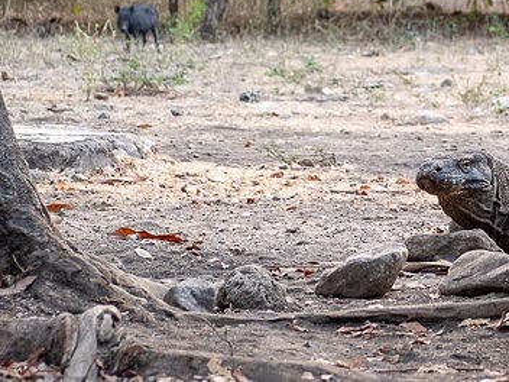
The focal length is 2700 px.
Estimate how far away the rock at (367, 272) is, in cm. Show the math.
Endpoints: (315, 287), (404, 265)
Actual size: about 29.7 cm
Apparent size = sqrt((404 - 315)^2 + (287 - 265)^2) = 92 px
Depth = focal length * actual size / apparent size = 2700 * 29.7 / 92 = 871.6 cm
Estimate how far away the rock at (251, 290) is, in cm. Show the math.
Endpoints: (216, 295), (286, 295)
Actual size: about 21.2 cm
Apparent size = 286 - 216 = 70 px
Depth = focal length * actual size / apparent size = 2700 * 21.2 / 70 = 817.7 cm
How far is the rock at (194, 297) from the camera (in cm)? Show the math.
Endpoints: (164, 295), (217, 296)
Actual size: about 15.7 cm
Apparent size = sqrt((217 - 164)^2 + (296 - 295)^2) = 53 px
Depth = focal length * actual size / apparent size = 2700 * 15.7 / 53 = 799.8 cm
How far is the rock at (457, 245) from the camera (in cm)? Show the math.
Endpoints: (407, 250), (495, 242)
Actual size: about 33.5 cm
Apparent size = sqrt((495 - 407)^2 + (250 - 242)^2) = 88 px
Depth = focal length * actual size / apparent size = 2700 * 33.5 / 88 = 1027.8 cm
